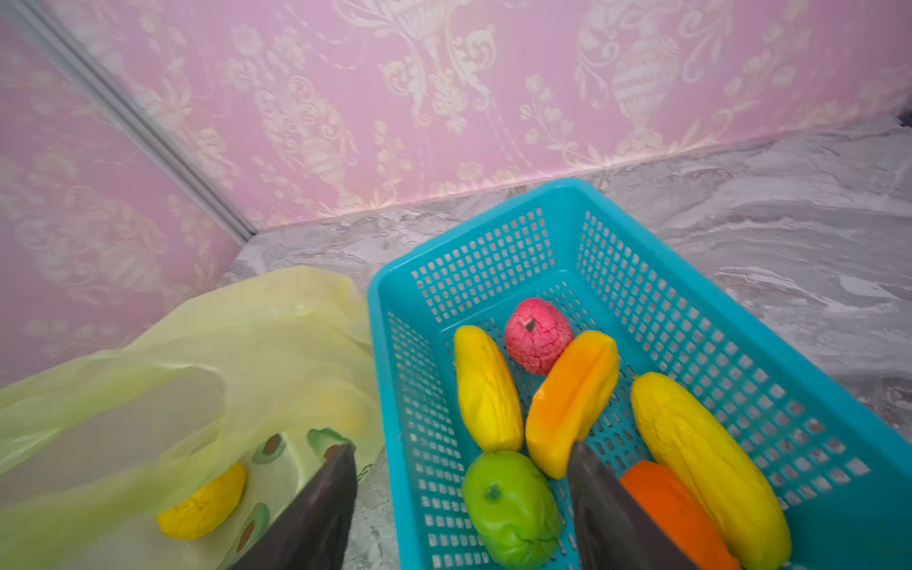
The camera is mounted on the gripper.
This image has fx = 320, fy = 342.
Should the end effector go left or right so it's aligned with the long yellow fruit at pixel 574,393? Looks like right.
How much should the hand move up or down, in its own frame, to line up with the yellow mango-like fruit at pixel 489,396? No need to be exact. Move 13 cm down.
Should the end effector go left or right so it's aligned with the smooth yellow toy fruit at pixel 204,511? Looks like left.
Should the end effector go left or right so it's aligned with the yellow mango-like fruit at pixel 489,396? Looks like right.
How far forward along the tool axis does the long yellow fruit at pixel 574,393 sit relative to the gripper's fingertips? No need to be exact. Still 14 cm.
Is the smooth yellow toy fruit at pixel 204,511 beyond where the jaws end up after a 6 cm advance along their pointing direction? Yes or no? yes
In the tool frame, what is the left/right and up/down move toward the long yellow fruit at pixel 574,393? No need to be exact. It's 10 cm right and 11 cm down in the gripper's frame.
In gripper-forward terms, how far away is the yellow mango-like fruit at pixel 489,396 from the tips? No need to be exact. Estimated 15 cm.
